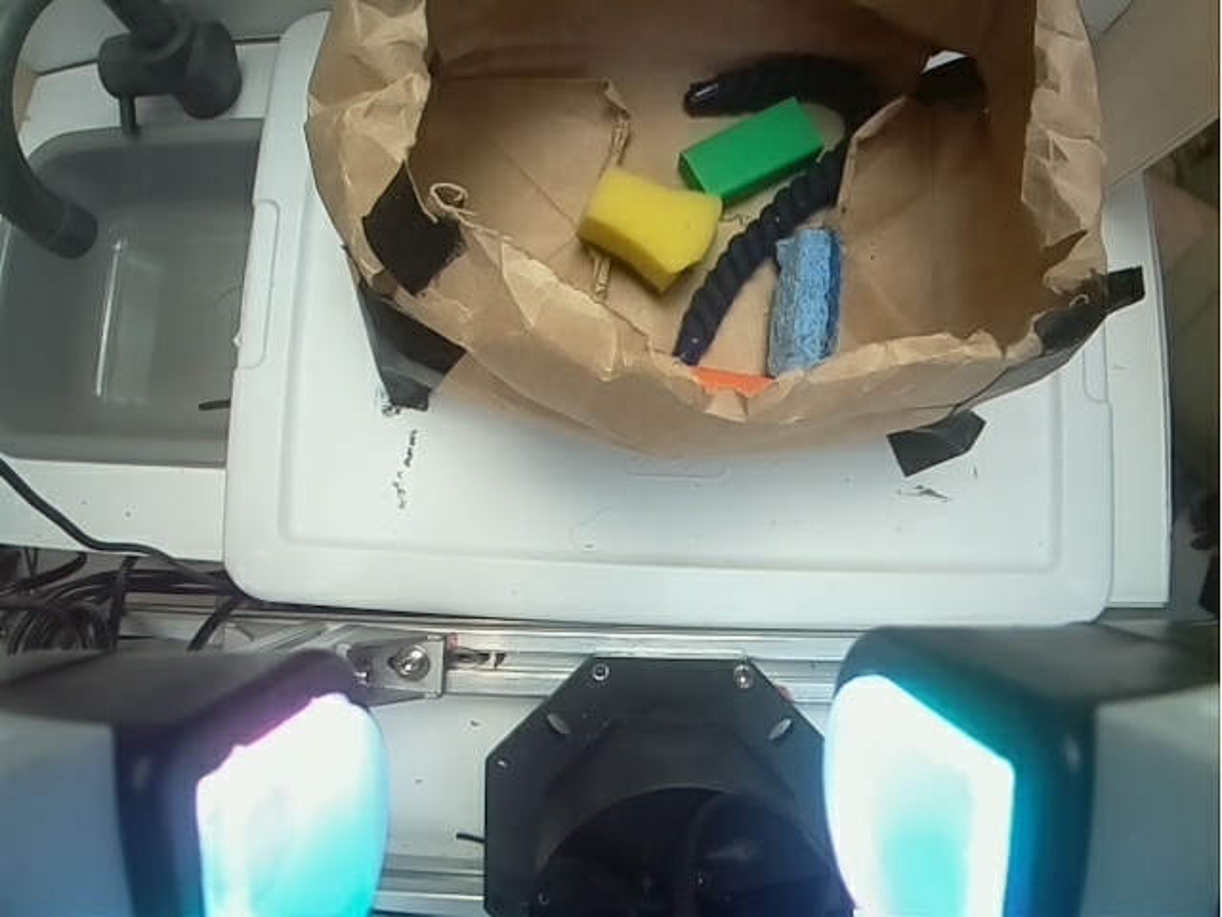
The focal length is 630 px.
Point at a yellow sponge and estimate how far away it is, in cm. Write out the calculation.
Location: (652, 224)
Edges: (588, 201), (707, 253)
Size in pixels = √((707 - 588)² + (253 - 201)²) = 130 px
Real size ≈ 5.4 cm
Depth = focal length × real size / size in pixels = 630 × 5.4 / 130 = 26.2 cm
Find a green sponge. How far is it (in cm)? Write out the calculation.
Location: (755, 149)
Edges: (735, 124), (768, 186)
Size in pixels = √((768 - 735)² + (186 - 124)²) = 70 px
Real size ≈ 3.3 cm
Depth = focal length × real size / size in pixels = 630 × 3.3 / 70 = 29.7 cm
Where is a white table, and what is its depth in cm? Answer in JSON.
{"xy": [652, 528], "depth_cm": 28.4}
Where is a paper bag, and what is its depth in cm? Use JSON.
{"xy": [629, 390], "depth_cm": 16.6}
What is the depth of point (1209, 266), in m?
0.387
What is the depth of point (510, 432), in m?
0.288
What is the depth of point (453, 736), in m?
0.290
